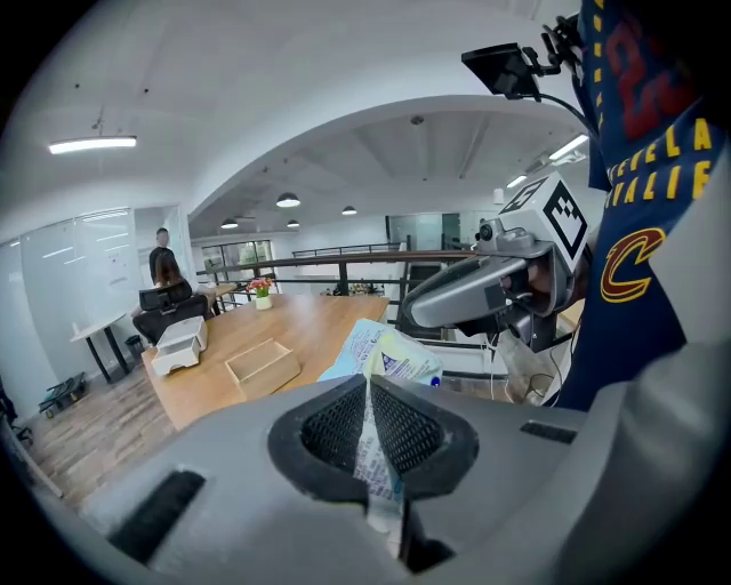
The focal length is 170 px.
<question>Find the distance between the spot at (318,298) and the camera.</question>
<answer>It's about 106.9 centimetres away.</answer>
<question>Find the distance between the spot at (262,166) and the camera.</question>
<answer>It's about 157.7 centimetres away.</answer>
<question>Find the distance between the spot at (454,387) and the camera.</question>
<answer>It's about 109.0 centimetres away.</answer>
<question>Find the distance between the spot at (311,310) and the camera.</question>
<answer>It's about 88.6 centimetres away.</answer>
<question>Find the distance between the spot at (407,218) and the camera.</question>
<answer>It's about 629.0 centimetres away.</answer>
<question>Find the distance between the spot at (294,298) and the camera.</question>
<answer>It's about 109.7 centimetres away.</answer>
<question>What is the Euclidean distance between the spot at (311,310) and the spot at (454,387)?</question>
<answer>Around 113.9 centimetres, point to point.</answer>
